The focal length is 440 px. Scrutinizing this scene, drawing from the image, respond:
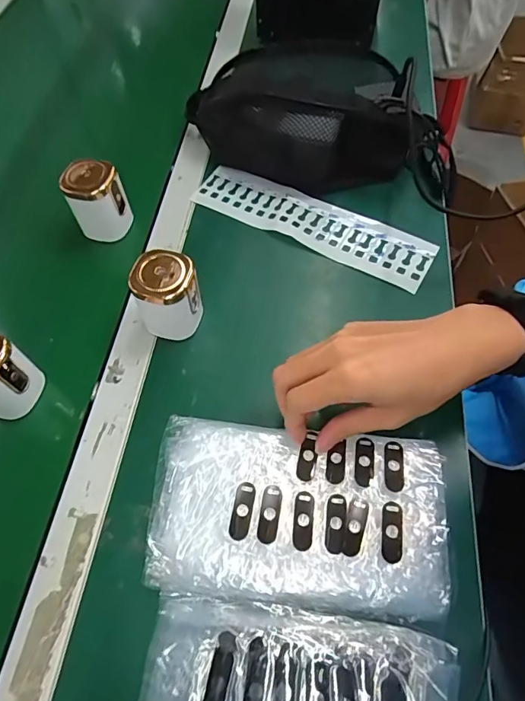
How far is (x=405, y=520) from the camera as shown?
32.5 centimetres

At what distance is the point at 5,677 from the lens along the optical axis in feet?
1.01

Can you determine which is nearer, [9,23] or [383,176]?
[383,176]

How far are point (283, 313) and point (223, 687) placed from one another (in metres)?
0.32

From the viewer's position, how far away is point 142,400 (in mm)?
417

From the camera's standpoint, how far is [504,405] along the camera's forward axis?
46.6cm

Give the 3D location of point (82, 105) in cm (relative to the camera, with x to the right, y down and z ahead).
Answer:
(-44.7, -60.8, 110.3)

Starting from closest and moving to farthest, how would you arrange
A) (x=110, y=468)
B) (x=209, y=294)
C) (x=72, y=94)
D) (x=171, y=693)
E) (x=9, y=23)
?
(x=171, y=693), (x=110, y=468), (x=209, y=294), (x=9, y=23), (x=72, y=94)

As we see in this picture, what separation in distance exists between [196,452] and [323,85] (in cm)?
53.9

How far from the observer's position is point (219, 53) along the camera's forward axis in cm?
73.4

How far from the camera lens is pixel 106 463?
15.15 inches

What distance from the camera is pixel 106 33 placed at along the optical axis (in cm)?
95.5

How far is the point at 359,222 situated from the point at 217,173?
196mm

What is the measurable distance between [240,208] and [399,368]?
12.69 inches

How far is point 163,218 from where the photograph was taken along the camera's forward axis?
530mm

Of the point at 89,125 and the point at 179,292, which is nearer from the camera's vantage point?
the point at 179,292

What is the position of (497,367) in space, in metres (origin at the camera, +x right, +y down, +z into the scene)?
(0.166, 0.012, 0.313)

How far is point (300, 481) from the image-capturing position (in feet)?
1.12

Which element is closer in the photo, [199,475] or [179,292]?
[199,475]

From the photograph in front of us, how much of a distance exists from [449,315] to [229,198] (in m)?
0.33

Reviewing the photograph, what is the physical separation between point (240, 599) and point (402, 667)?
0.12 meters

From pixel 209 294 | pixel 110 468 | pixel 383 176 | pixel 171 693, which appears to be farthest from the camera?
pixel 383 176

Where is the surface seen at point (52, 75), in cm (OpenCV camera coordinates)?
(-49.4, -64.6, 104.7)
